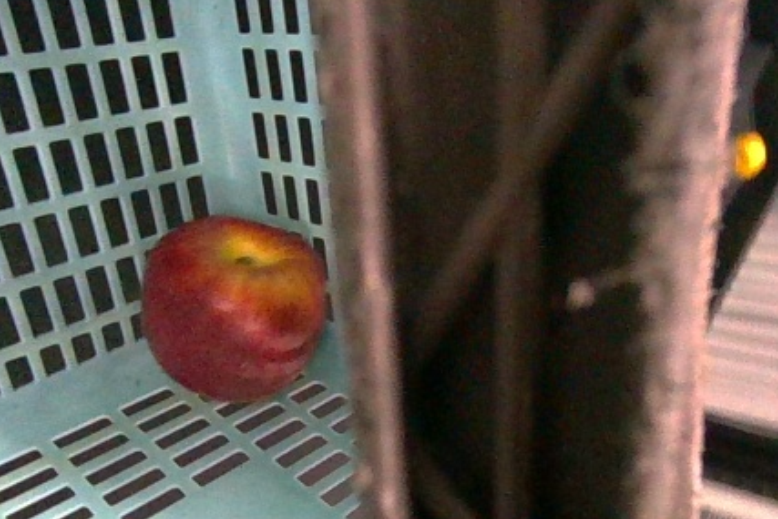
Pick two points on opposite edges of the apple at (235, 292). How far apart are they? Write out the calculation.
Physical size ≈ 8.0 cm
Edges: (235, 217), (235, 401)
Size in the image = 401 − 217 = 184 px
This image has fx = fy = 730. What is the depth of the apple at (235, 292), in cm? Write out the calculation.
Distance = focal length × physical size ÷ size in the image = 730 × 8.0 ÷ 184 = 31.7 cm
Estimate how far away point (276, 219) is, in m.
0.34
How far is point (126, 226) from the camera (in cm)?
31.4
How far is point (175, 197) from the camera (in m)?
0.33
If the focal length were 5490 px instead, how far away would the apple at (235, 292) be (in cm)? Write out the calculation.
Distance = focal length × physical size ÷ size in the image = 5490 × 8.0 ÷ 184 = 238.7 cm
